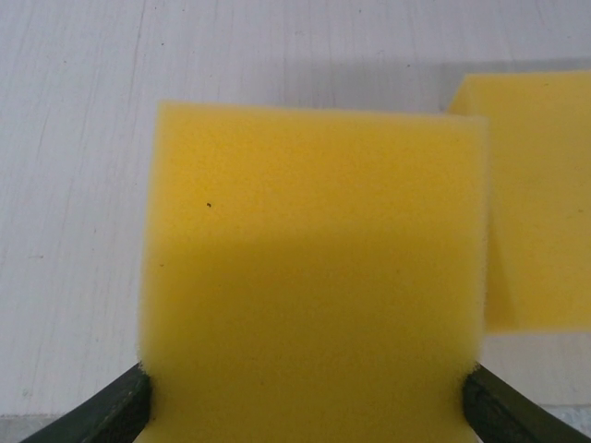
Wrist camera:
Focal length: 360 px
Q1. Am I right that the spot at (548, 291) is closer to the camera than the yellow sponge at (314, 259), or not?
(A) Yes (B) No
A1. (B) No

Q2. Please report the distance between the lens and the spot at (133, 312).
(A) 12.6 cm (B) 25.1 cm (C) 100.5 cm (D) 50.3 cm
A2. (A) 12.6 cm

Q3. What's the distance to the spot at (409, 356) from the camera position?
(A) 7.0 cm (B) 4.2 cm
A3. (A) 7.0 cm

